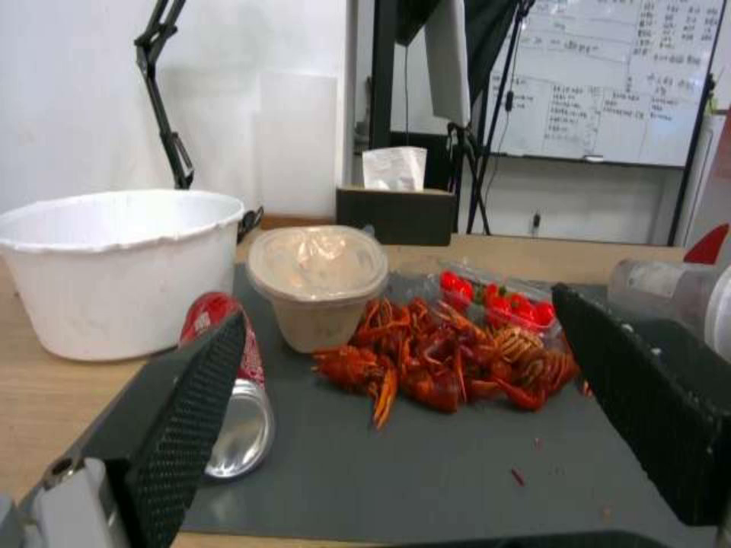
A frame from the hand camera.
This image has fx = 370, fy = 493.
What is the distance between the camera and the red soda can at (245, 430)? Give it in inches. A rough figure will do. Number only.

9

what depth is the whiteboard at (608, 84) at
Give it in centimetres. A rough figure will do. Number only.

239

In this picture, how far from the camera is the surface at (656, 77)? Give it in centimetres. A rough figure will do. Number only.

239

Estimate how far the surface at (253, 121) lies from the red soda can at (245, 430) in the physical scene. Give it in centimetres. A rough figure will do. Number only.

65

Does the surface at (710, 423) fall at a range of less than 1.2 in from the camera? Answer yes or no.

No

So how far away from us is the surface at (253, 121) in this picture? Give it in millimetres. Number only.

775

